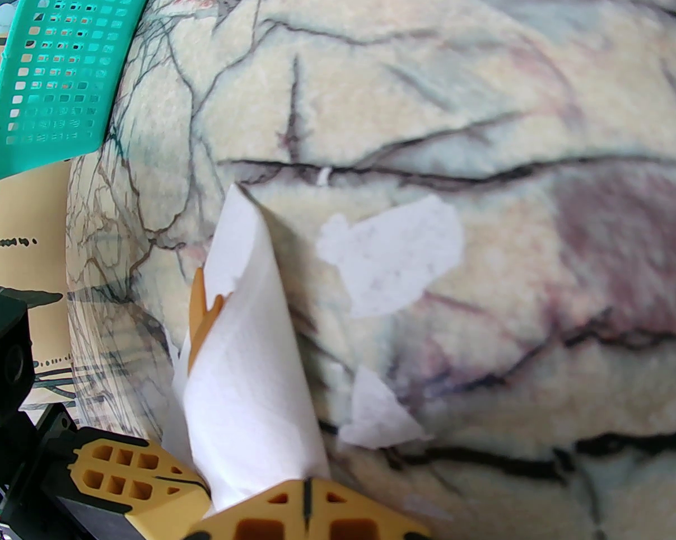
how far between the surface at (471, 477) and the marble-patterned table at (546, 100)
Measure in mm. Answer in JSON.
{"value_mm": 71}
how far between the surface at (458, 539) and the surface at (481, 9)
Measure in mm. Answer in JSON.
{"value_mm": 111}
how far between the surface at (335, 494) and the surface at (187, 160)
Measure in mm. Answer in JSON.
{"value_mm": 129}
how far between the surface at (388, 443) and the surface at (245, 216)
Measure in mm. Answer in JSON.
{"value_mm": 72}
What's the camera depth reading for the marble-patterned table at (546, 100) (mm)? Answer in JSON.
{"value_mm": 50}
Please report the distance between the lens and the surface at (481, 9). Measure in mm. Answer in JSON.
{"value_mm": 55}
